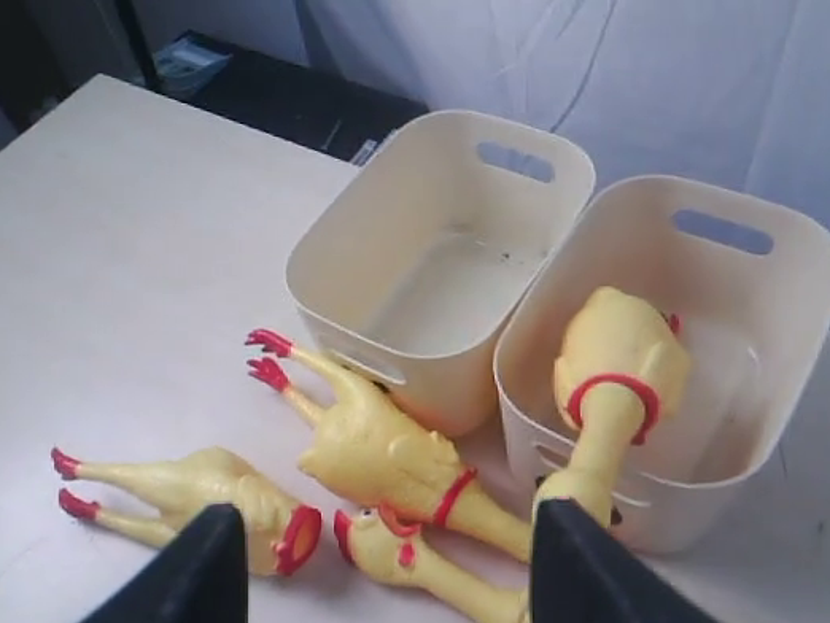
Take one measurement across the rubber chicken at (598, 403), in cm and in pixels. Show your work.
True span ≈ 7.1 cm
Opposite edges: (553, 390), (657, 421)
Span in pixels = √((657 - 553)² + (421 - 390)²) = 109 px
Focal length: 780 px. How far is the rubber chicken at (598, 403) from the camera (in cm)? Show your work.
Distance from the camera = focal length × true span / span in pixels = 780 × 7.1 / 109 = 50.8 cm
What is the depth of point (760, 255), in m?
0.622
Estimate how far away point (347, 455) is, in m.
0.573
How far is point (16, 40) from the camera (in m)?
1.708
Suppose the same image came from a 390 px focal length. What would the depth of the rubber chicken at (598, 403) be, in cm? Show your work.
Distance from the camera = focal length × true span / span in pixels = 390 × 7.1 / 109 = 25.4 cm
